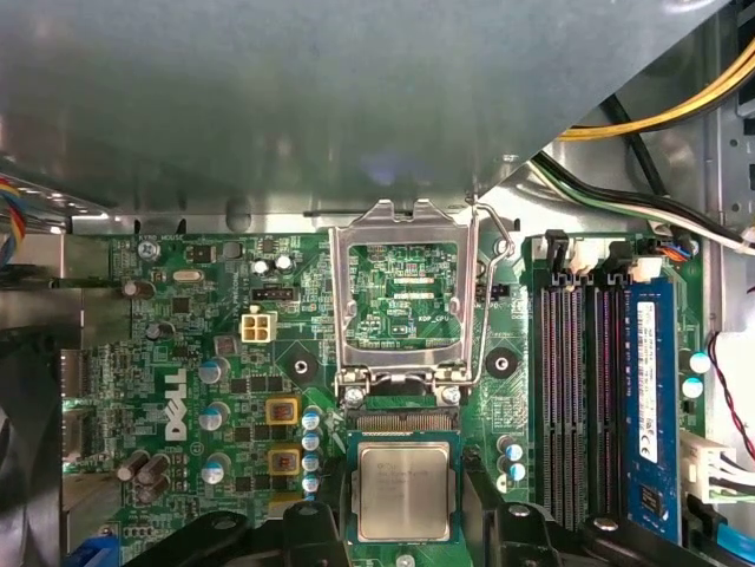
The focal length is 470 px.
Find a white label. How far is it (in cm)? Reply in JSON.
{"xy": [645, 310], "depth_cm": 15.9}
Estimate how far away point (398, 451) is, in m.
0.149
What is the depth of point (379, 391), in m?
0.173
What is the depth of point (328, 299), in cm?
17.6
